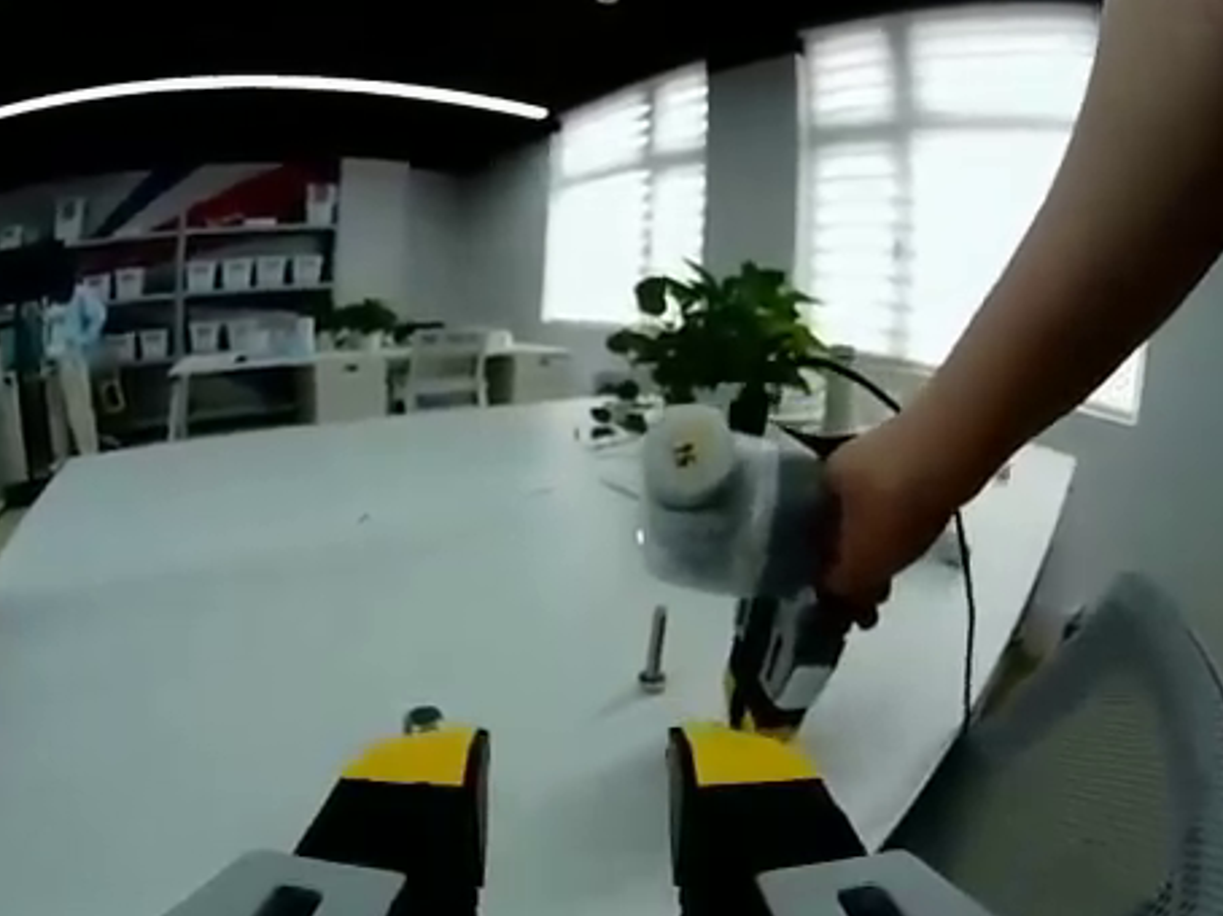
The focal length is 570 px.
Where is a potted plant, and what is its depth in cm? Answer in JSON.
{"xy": [725, 332], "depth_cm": 98.3}
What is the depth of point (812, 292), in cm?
258.4
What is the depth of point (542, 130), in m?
4.36
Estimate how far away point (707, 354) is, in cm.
100.5
